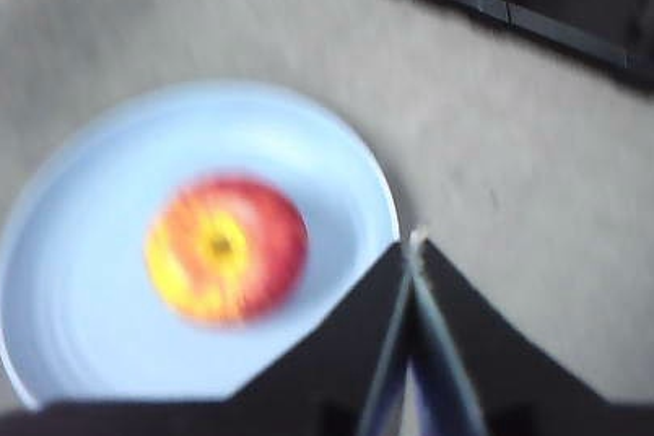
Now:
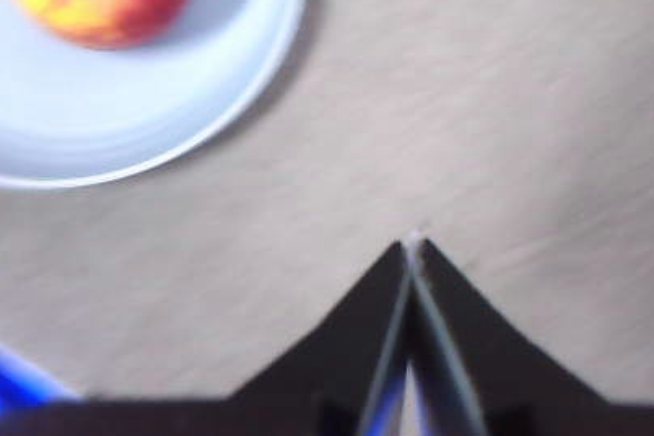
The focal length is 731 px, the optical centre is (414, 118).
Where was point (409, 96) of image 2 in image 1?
hidden
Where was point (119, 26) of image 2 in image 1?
[242, 309]
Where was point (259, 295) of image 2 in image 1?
out of view
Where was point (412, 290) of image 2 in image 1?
on the gripper
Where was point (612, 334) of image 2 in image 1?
out of view
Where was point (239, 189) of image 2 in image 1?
out of view
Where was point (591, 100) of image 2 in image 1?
out of view
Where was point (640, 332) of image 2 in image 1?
out of view
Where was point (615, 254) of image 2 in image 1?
out of view
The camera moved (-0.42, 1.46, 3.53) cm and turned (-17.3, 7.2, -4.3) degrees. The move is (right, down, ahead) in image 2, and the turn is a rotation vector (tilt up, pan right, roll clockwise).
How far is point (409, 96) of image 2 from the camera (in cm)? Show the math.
Same point in image 1: hidden, so can't triangulate
Depth ≈ 35.1 cm
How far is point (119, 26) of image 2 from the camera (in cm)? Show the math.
Same point in image 1: (242, 309)
Lens distortion: small
With the camera's turn undone = (242, 309) rotated by (17.3, -7.2, 4.3) degrees = (142, 70)
Shift in y = 70 − 26 = 44 px
Pixels from centre = 70 − 118 = -48 px
Depth = (focal length × move down − pixels from centre × move ahead) ÷ shift = (731 × 1.46 − (-48) × 3.53) ÷ 44 = (1067.26 − (-169.44)) ÷ 44 = 1236.7 ÷ 44 = 28.1 cm
